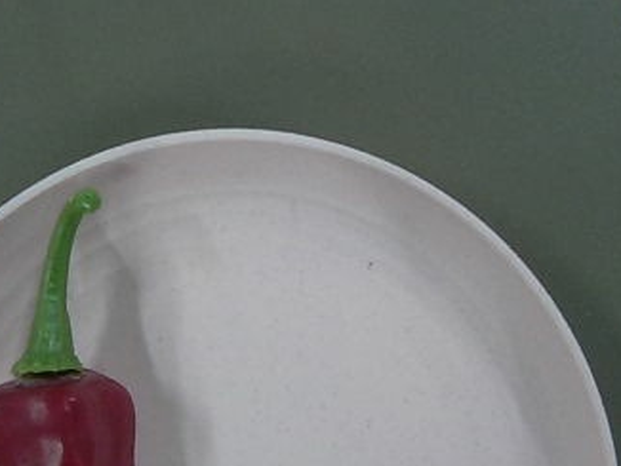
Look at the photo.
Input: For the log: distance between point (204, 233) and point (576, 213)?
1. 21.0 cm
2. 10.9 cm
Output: 2
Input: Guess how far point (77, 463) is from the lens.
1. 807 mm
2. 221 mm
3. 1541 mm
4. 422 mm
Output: 2
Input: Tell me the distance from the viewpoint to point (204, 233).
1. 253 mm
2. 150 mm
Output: 1
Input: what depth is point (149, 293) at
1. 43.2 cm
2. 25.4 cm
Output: 2
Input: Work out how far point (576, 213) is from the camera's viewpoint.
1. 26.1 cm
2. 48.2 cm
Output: 1
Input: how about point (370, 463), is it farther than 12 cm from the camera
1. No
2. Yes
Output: 2
